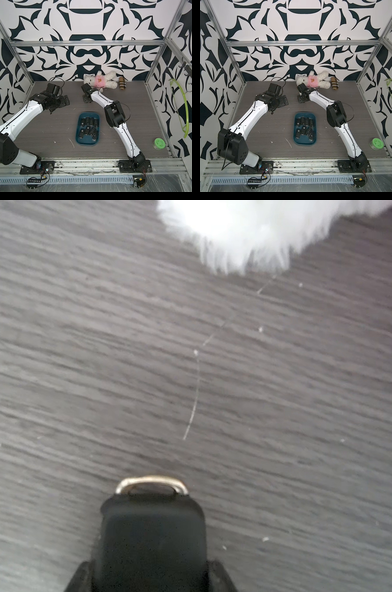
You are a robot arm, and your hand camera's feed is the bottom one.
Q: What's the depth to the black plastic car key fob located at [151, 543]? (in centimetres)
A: 7.7
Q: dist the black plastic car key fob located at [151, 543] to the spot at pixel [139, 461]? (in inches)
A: 1.1
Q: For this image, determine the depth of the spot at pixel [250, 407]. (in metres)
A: 0.104
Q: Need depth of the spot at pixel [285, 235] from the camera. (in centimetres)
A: 9.1
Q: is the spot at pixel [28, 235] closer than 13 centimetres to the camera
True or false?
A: true
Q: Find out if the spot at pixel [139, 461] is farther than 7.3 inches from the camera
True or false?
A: false
